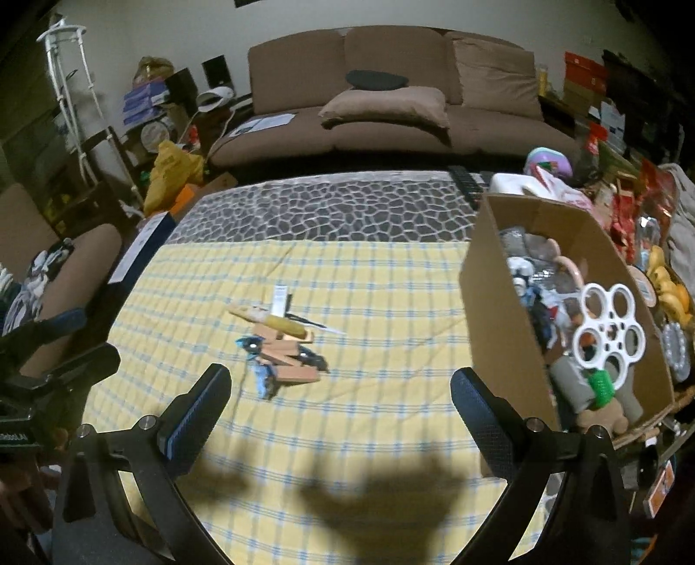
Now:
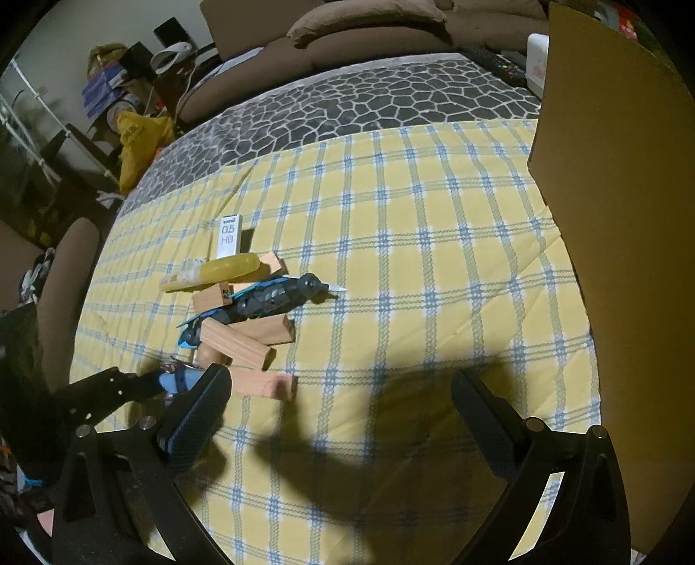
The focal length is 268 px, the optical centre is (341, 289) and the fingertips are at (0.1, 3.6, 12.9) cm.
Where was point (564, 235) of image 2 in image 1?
[468, 318]
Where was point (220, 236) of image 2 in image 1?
[273, 295]
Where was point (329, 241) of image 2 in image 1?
[339, 307]
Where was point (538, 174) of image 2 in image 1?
[462, 282]
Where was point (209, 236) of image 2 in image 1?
[262, 288]
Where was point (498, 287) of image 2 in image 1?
[422, 341]
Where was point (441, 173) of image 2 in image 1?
[406, 278]
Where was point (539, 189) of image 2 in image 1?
[460, 292]
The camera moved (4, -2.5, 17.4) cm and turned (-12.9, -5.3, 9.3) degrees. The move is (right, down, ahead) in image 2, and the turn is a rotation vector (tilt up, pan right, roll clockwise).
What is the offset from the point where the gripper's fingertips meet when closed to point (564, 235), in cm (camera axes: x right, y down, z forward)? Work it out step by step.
Match in image 1: (468, 318)
Lens distortion: too large to triangulate
Depth by eye ≈ 13.8 cm
Right of the camera ≈ 15.9 cm
Down from the camera ≈ -3.8 cm
Offset = (right, down, depth) − fingertips = (15.9, -3.8, 13.8) − (0.1, 3.6, 12.9) = (15.8, -7.4, 0.9) cm
Between the fingers? no
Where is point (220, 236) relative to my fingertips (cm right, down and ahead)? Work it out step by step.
Match in image 1: (273, 295)
Lens distortion: too large to triangulate
Depth by eye ≈ 21.0 cm
Right of the camera ≈ -10.4 cm
Down from the camera ≈ -4.5 cm
Offset = (right, down, depth) − fingertips = (-10.4, -4.5, 21.0) − (0.1, 3.6, 12.9) = (-10.5, -8.1, 8.1) cm
Between the fingers? no
